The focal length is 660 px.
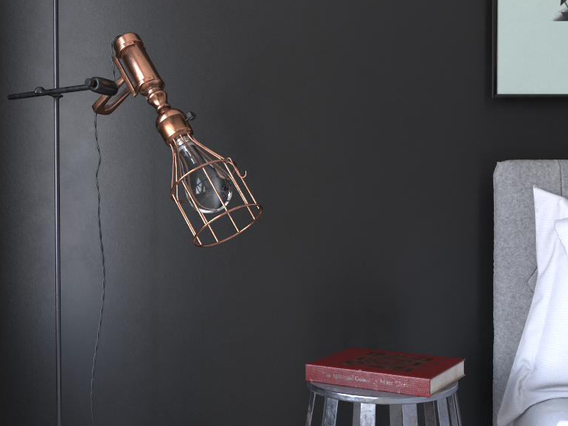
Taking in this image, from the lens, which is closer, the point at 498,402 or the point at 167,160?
the point at 498,402

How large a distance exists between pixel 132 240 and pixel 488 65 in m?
1.40

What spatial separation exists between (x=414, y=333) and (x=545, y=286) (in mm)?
500

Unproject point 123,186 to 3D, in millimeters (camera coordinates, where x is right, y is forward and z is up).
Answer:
(-566, 2379, 91)

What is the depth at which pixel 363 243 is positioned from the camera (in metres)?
2.33

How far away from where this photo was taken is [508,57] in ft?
7.43

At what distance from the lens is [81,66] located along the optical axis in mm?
2394

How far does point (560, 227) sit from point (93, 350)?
1.63 m

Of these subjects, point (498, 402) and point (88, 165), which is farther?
point (88, 165)

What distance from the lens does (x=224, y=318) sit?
2.35 meters

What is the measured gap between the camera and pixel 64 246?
2.39 metres

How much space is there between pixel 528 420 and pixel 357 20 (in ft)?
4.70

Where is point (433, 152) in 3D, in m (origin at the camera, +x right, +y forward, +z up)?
(0.53, 2.32, 0.21)

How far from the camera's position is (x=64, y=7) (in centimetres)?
240

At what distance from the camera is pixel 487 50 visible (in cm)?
232

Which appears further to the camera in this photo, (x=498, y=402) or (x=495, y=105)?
(x=495, y=105)

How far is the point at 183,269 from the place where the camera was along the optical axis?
2363 mm

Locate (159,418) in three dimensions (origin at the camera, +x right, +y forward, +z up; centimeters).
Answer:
(-44, 236, -73)

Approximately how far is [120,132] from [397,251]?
106cm

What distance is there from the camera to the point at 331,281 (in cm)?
234

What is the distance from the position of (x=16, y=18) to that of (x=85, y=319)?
1085mm
